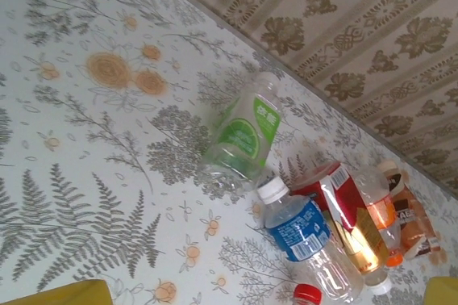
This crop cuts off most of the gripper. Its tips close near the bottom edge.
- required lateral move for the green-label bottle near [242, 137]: left
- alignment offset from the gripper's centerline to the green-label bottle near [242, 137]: 2.1 cm left and 2.9 cm down
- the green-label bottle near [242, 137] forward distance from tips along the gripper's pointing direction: 23.2 cm
